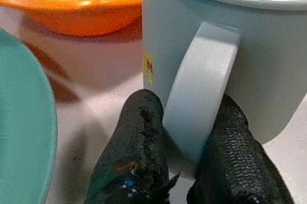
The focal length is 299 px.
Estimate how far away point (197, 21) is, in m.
0.09
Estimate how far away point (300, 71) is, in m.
0.10
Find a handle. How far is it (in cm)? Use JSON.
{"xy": [199, 85], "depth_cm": 6.7}
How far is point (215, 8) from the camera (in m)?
0.08
